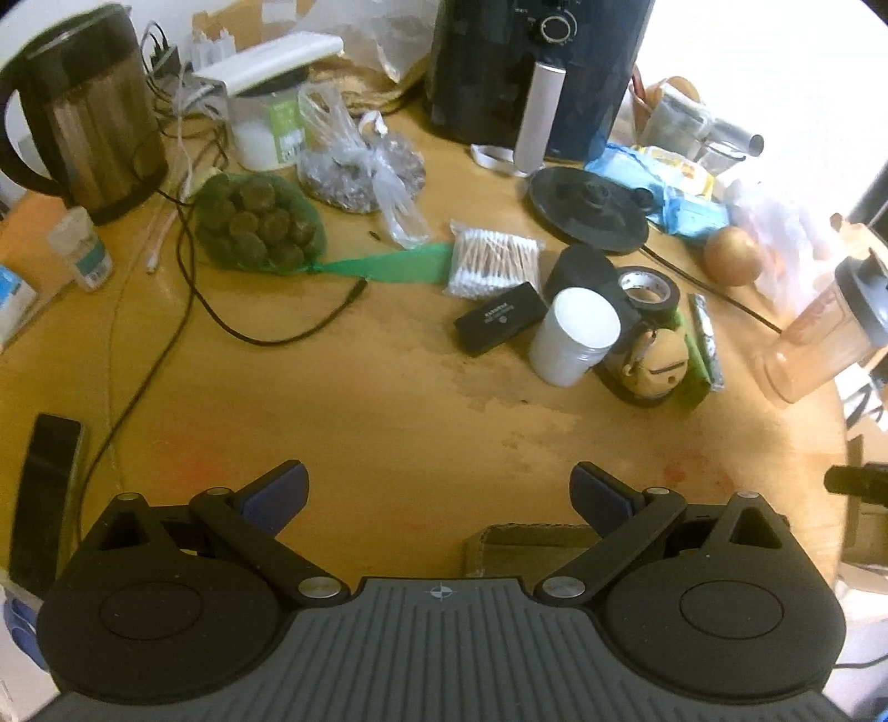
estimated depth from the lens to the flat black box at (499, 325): 29 cm.
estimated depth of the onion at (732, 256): 35 cm.
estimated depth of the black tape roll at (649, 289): 35 cm.
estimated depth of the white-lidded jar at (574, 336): 25 cm.
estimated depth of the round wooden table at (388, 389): 28 cm.
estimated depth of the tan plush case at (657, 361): 27 cm.
